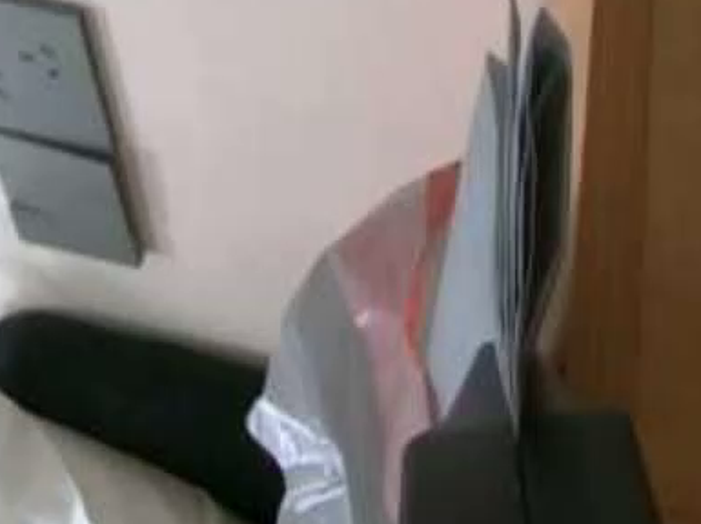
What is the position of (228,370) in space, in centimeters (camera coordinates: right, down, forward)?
(-8.9, 6.1, 68.5)

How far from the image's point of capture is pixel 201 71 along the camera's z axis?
0.491 meters

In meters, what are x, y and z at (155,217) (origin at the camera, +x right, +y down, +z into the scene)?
(-0.124, -0.022, 0.595)

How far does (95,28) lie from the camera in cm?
49.4

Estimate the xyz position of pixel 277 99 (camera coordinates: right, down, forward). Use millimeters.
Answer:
(-37, -67, 489)

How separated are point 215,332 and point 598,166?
1.750 feet

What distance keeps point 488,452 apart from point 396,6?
0.325 metres

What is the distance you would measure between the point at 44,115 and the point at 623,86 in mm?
447

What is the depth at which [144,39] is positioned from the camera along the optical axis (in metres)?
0.487

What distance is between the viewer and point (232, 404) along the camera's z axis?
2.217 ft

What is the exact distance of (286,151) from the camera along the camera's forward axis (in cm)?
51.4

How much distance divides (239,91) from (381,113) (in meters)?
0.080

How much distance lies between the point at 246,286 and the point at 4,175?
0.162m

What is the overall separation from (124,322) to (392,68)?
33.0 centimetres

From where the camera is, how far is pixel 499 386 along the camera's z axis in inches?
4.94

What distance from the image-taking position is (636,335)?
144 millimetres

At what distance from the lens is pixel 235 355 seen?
687mm

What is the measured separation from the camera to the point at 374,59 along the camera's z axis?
0.448 m
